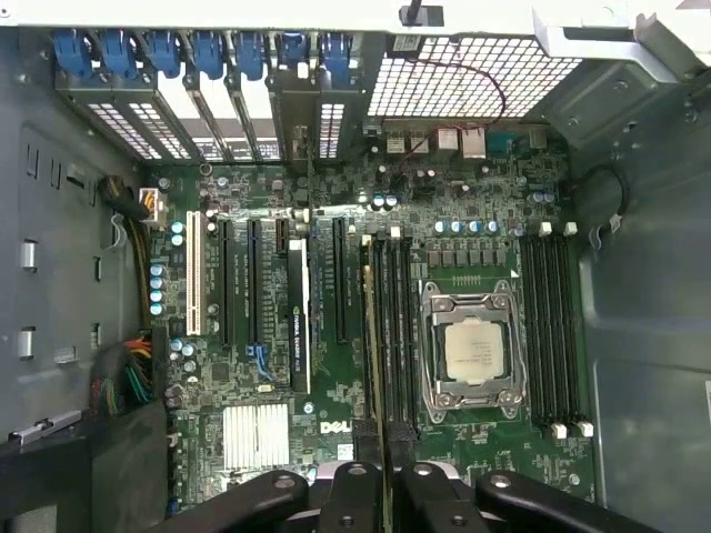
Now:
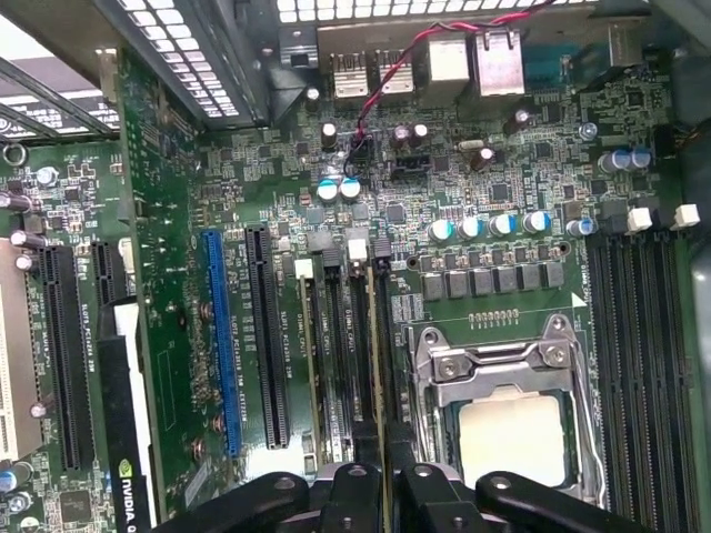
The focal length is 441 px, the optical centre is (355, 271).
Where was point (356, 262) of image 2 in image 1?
[393, 240]
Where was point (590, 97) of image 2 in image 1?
[523, 162]
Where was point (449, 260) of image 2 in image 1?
[442, 245]
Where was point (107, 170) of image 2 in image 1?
[255, 181]
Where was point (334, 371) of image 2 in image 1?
[376, 303]
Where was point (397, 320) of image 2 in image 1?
[412, 277]
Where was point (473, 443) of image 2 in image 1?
[452, 348]
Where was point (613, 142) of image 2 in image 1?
[535, 188]
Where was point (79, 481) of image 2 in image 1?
[223, 357]
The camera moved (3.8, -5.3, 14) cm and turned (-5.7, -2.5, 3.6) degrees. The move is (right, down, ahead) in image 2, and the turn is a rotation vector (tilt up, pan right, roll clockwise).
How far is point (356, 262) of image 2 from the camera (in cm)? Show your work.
Match in image 1: (393, 240)
Lens distortion: small
Corrected for the turn = (393, 240) rotated by (5.7, 2.5, -3.6) degrees = (410, 192)
Parallax in y = 192 - 262 = -70 px
Pixels from centre = 192 - 271 = -79 px
Depth = (focal length · move down - pixels from centre · move ahead) / parallax = (441 · (-5.3) - (-79) · 14) / (-70) = (-2337.3 - (-1106)) / (-70) = -1231.3 / (-70) = 17.6 cm
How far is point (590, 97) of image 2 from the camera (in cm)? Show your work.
Match in image 1: (523, 162)
Lens distortion: small
Corrected for the turn = (523, 162) rotated by (5.7, 2.5, -3.6) degrees = (542, 100)
Parallax in x = 542 - 590 = -48 px
Pixels from centre = 542 - 355 = 187 px
Depth = (focal length · move right - pixels from centre · move ahead) / parallax = (441 · 3.8 - 187 · 14) / (-48) = (1675.8 - 2618) / (-48) = -942.2 / (-48) = 19.6 cm
